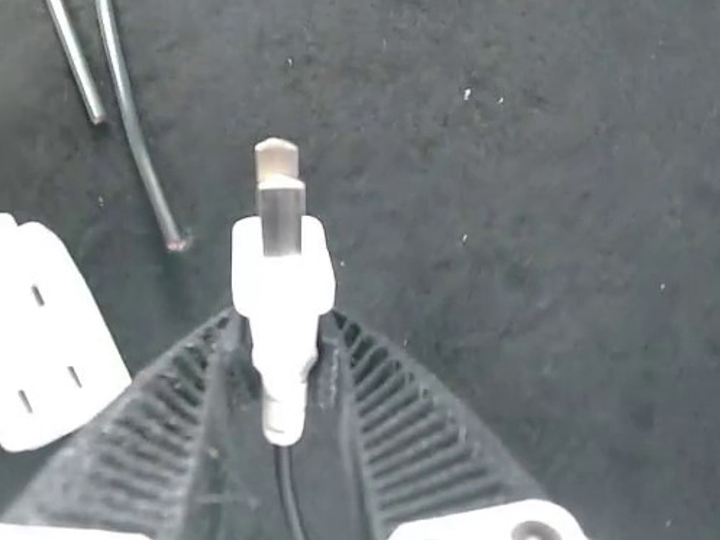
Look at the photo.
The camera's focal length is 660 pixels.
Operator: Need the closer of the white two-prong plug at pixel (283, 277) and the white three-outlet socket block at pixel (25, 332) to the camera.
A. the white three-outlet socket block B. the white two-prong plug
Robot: B
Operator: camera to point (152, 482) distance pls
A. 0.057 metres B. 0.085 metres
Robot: B
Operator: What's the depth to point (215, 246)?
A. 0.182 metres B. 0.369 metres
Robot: A
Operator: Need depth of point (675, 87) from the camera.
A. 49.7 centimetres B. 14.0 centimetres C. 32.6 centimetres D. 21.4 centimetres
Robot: D
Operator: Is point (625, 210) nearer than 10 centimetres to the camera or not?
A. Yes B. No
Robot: B
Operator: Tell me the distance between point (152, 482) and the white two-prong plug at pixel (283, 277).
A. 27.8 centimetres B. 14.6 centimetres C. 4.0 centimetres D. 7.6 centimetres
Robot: C
